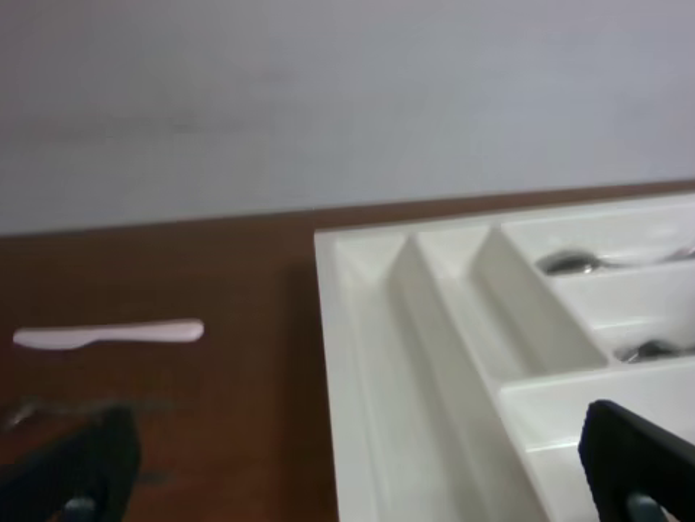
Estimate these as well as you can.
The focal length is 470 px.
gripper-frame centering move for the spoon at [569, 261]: right: 199 mm, down: 126 mm
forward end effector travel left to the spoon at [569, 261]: 335 mm
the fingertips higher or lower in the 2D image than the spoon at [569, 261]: lower
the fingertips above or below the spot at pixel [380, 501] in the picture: above
